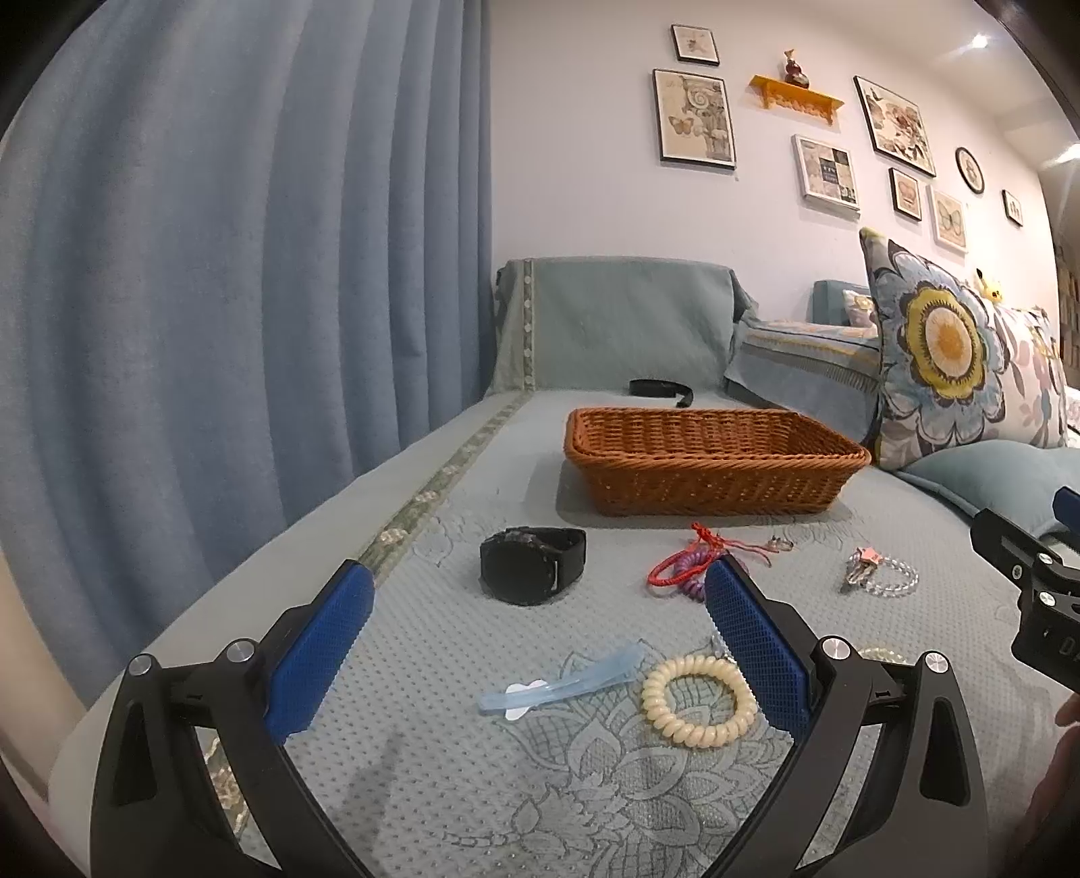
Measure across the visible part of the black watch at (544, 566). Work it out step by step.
Real size ~ 6.5 cm
Endpoints: (480, 566), (584, 566)
Size in the image = 584 - 480 = 104 px
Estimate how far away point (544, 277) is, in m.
1.293
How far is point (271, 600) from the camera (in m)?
0.241
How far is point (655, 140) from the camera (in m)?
1.225
